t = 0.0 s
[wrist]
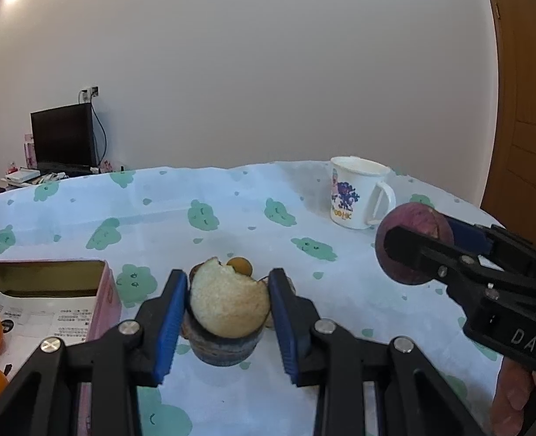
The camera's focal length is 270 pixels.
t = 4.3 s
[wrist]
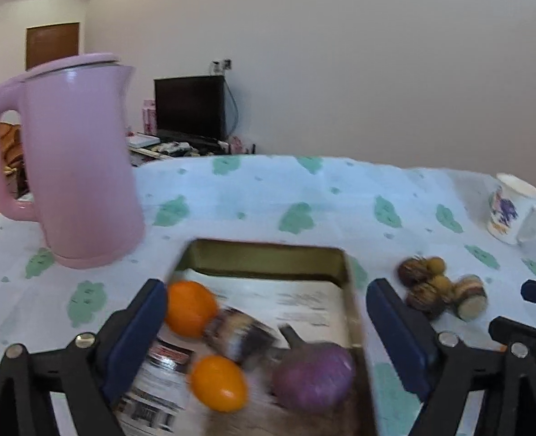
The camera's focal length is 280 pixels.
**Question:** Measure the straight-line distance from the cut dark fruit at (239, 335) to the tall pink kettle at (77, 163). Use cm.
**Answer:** The distance from the cut dark fruit at (239, 335) to the tall pink kettle at (77, 163) is 22.3 centimetres.

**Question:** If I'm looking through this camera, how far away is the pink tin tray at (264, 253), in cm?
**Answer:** The estimated depth of the pink tin tray at (264, 253) from the camera is 26.3 centimetres.

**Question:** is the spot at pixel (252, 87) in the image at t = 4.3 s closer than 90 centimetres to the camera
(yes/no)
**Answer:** no

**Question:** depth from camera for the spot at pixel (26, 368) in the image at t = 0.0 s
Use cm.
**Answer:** The spot at pixel (26, 368) in the image at t = 0.0 s appears at a camera distance of 4.2 centimetres.

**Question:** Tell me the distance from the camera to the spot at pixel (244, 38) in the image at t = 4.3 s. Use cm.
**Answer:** The depth of the spot at pixel (244, 38) in the image at t = 4.3 s is 150.4 centimetres.

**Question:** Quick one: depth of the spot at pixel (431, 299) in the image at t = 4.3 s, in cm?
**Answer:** The spot at pixel (431, 299) in the image at t = 4.3 s lies at roughly 21.6 centimetres from the camera.

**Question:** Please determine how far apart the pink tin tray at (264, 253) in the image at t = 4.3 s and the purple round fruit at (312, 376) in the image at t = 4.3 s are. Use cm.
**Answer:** From the pink tin tray at (264, 253) in the image at t = 4.3 s to the purple round fruit at (312, 376) in the image at t = 4.3 s it is 14.1 centimetres.

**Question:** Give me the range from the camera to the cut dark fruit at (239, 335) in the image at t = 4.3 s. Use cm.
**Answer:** In camera coordinates, the cut dark fruit at (239, 335) in the image at t = 4.3 s has a depth of 17.1 centimetres.

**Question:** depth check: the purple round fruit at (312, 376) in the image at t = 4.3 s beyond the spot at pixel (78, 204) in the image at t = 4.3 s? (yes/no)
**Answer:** no

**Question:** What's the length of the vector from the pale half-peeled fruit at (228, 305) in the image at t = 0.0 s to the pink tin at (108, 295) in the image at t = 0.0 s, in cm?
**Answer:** The vector from the pale half-peeled fruit at (228, 305) in the image at t = 0.0 s to the pink tin at (108, 295) in the image at t = 0.0 s has a length of 13.2 centimetres.

